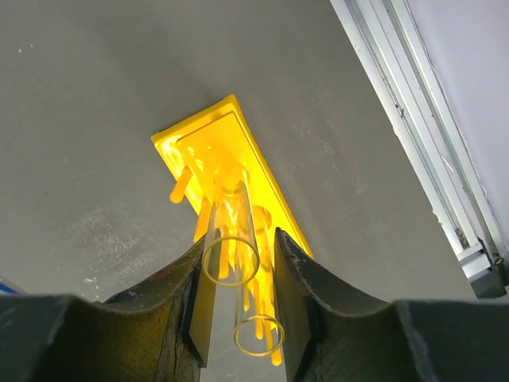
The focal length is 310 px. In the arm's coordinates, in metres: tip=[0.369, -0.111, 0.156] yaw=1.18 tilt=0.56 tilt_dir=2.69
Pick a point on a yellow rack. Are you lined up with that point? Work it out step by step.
Yellow rack: at (197, 147)
Spot straight below the gripper: (242, 168)
Gap right in the picture ≈ -0.036 m
Gap up in the picture ≈ 0.023 m
Picture right, in the arm's axes = (cos(yaw), sin(yaw)) = (cos(1.18), sin(1.18)) = (0.381, 0.925)
Picture up, in the arm's axes = (-sin(yaw), cos(yaw)) = (-0.925, 0.381)
Move = gap right × picture right + gap up × picture up = -0.036 × (0.381, 0.925) + 0.023 × (-0.925, 0.381) = (-0.035, -0.025) m
New position = tip + move = (0.369, -0.111) + (-0.035, -0.025) = (0.334, -0.136) m
Distance to move = √((-0.035)² + (-0.025)²) = 0.043 m
Lined up (within 0.02 m)? 0.043 ≥ 0.02, so no
